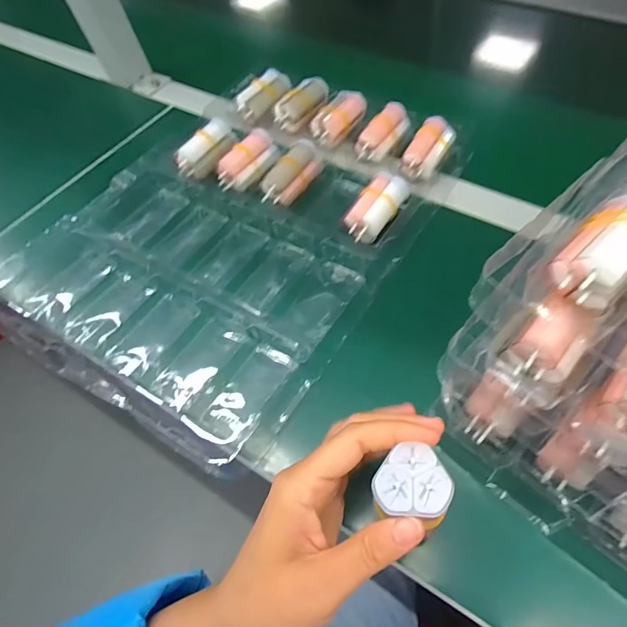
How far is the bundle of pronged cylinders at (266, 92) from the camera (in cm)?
46.7
